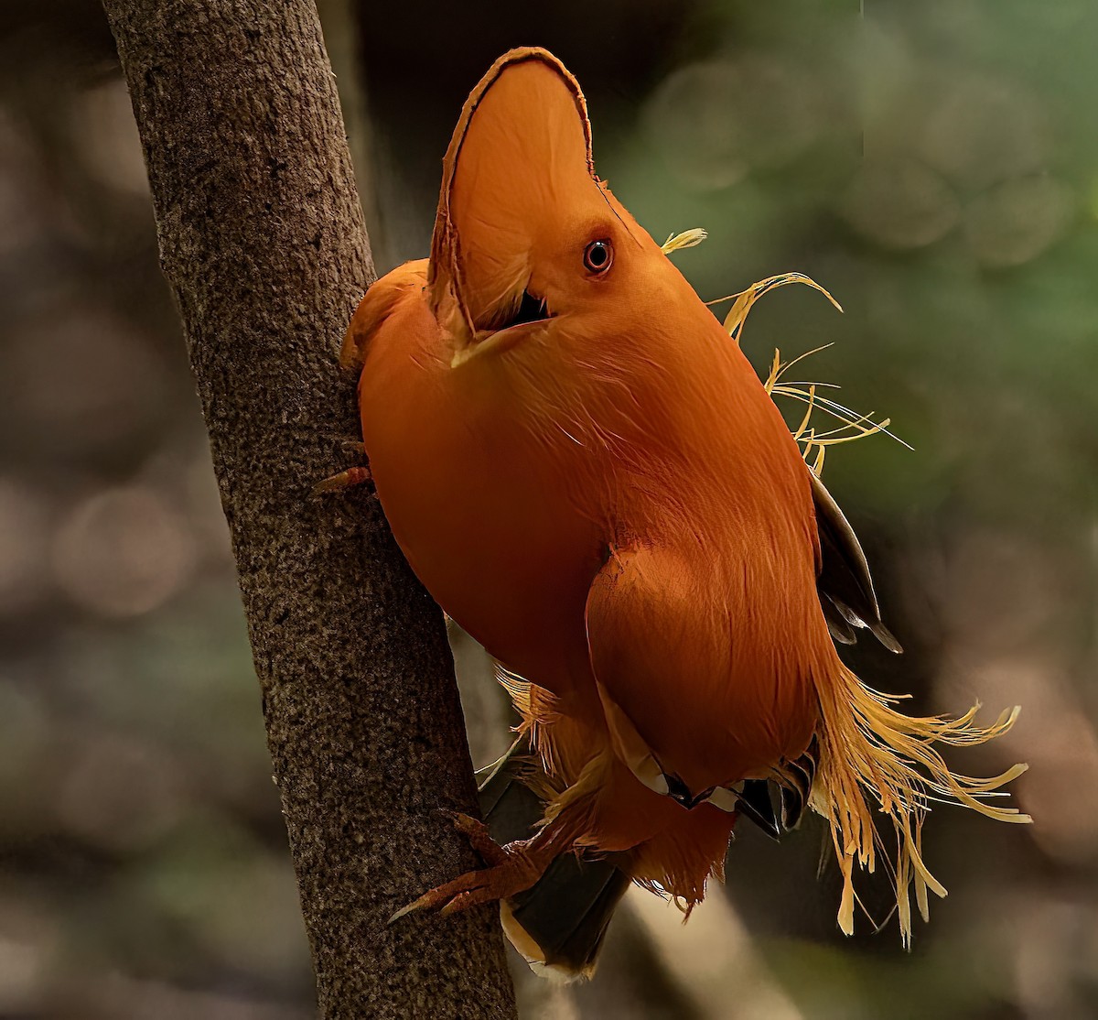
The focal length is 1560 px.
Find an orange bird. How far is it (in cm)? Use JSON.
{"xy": [627, 530], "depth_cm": 43.9}
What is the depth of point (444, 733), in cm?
49.9
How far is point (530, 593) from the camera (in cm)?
44.7
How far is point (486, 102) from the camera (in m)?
0.421
